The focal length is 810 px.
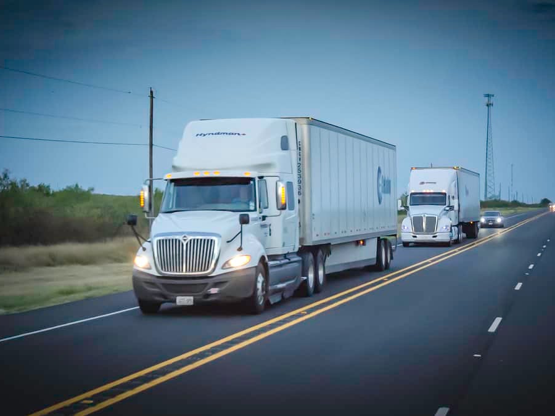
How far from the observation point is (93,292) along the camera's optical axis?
20.8 meters

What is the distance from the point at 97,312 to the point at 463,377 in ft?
29.3

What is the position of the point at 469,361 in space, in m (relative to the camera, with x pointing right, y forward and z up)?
(2.47, 10.33, -1.97)

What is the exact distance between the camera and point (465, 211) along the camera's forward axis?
4446cm

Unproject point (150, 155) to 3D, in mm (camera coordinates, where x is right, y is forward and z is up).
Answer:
(-6421, 40754, 2644)

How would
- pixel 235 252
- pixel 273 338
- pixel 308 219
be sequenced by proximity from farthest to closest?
pixel 308 219 > pixel 235 252 > pixel 273 338

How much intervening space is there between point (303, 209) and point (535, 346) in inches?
302

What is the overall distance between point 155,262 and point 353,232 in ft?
28.0

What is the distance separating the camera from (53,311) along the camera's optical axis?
1648cm

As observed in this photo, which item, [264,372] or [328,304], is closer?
[264,372]

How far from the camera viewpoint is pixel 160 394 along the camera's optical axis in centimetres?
850

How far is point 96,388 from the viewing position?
880 cm

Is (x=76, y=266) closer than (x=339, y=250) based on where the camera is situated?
No

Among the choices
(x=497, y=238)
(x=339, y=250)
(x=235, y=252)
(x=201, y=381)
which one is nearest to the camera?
(x=201, y=381)

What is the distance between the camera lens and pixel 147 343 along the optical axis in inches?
472

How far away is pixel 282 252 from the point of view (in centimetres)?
1670

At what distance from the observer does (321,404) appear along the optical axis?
26.3 feet

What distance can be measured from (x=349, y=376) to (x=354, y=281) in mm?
12944

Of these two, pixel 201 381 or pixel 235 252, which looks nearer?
pixel 201 381

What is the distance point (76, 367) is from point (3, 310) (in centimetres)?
775

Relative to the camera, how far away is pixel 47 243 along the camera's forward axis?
4005 centimetres

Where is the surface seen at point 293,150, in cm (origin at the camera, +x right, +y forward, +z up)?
(35, 1789, 129)

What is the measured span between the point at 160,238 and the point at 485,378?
7.36 metres
